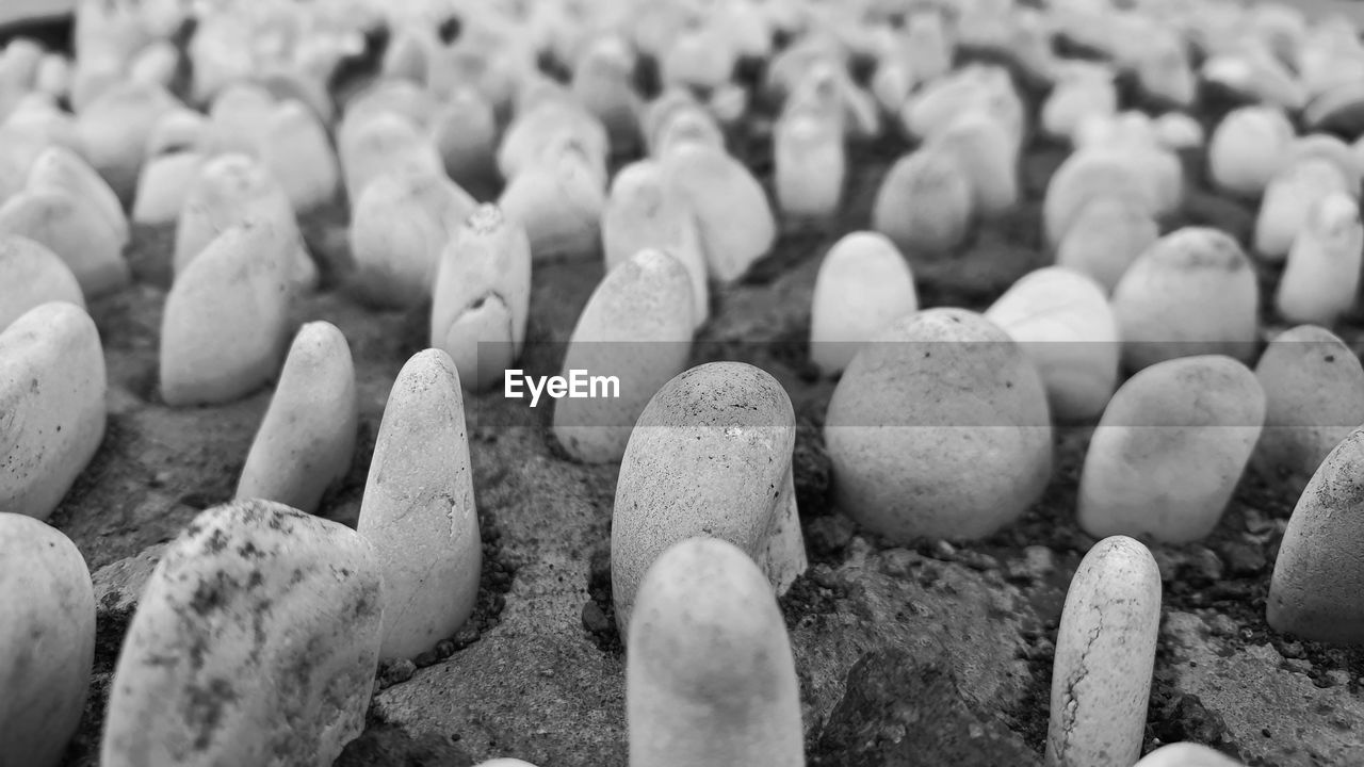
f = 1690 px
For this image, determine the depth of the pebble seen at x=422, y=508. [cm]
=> 26.7 cm
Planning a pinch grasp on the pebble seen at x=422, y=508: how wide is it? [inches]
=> 0.7 in
